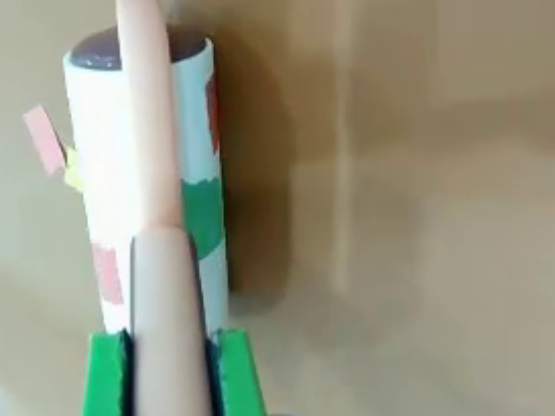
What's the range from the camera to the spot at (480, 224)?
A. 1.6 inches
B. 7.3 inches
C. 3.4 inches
B.
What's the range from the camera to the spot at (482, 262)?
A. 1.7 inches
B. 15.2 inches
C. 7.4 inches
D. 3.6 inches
C.
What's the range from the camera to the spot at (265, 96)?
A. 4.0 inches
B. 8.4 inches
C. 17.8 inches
B.
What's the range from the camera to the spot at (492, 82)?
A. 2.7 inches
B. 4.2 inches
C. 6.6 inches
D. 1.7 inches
C.
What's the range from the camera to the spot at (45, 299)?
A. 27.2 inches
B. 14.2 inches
B.
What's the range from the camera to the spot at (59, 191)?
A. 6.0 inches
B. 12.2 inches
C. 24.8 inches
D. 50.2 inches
B.
